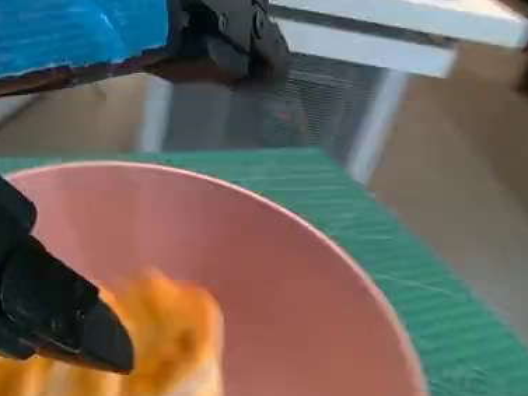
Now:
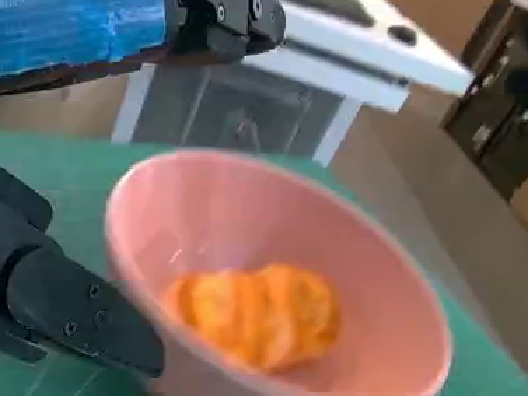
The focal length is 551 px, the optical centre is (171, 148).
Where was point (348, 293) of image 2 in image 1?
[308, 341]
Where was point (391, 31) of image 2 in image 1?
out of view
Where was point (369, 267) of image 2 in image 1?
[333, 303]
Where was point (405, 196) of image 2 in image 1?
[479, 170]
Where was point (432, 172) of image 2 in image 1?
[508, 140]
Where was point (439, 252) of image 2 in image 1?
[525, 229]
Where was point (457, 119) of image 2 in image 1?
out of view
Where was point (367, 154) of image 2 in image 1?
[431, 129]
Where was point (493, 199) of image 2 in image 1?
out of view
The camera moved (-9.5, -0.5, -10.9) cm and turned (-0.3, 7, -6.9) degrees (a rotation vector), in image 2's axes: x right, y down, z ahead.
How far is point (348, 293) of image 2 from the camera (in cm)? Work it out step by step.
Match in image 1: (308, 341)
Lens distortion: small
With the camera's turn undone = (308, 341) rotated by (0.3, -7, 6.9) degrees = (215, 345)
Shift in x = 215 - 348 = -133 px
Pixels from centre = 215 - 171 = 44 px
Depth = (focal length · move right - pixels from centre · move ahead) / shift = (551 · (-9.5) - 44 · (-10.9)) / (-133) = (-5234.5 - (-479.6)) / (-133) = -4754.9 / (-133) = 35.8 cm
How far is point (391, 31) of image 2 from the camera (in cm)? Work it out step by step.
Match in image 1: out of view, so can't triangulate
Depth by eye ≈ 124.7 cm
